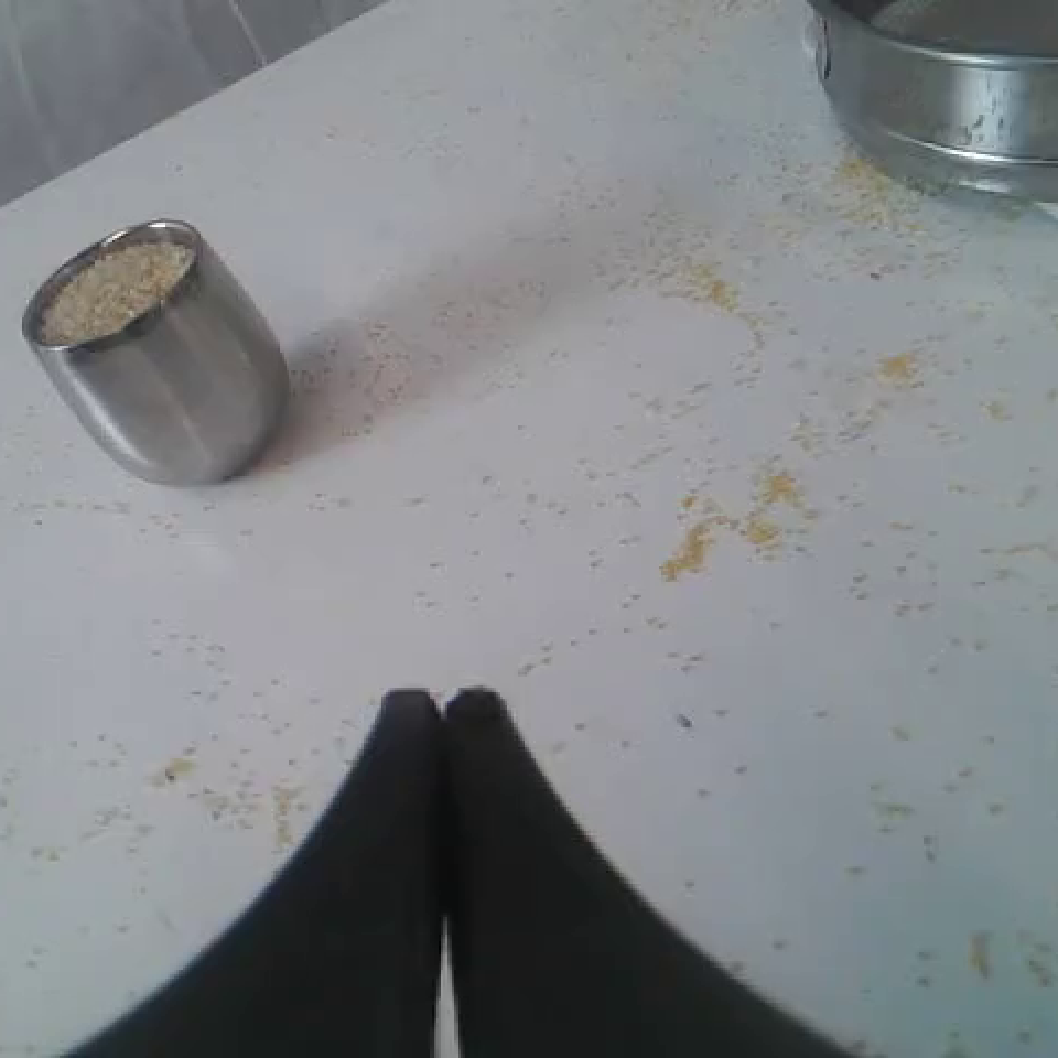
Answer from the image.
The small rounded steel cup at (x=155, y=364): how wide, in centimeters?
7.0 cm

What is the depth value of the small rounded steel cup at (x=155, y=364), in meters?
0.344 m

